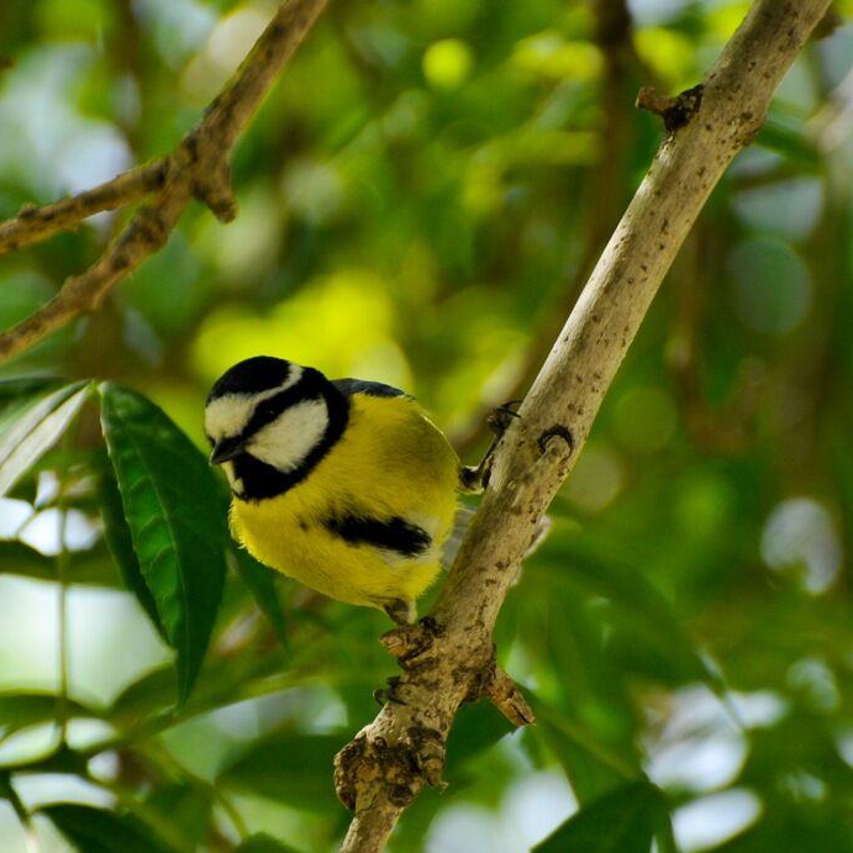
1. depth of the green leaf seen at (169,522)
Options: 48.7 cm | 100.3 cm | 23.6 cm
48.7 cm
2. From where this photo was taken, how far away is the spot at (563,375)?
Options: 47.3 cm | 77.2 cm | 29.0 cm
47.3 cm
3. What's the range from the camera to the spot at (662,38)?
Options: 69.0 cm | 280.6 cm | 139.1 cm
69.0 cm
4. Which one is more distant from the lens: the spot at (270,762) or the spot at (617,22)?
Options: the spot at (270,762) | the spot at (617,22)
the spot at (617,22)
5. The spot at (662,38) and the green leaf seen at (169,522): distance?
Options: 29.5 cm | 121.3 cm | 14.6 cm | 59.9 cm
29.5 cm
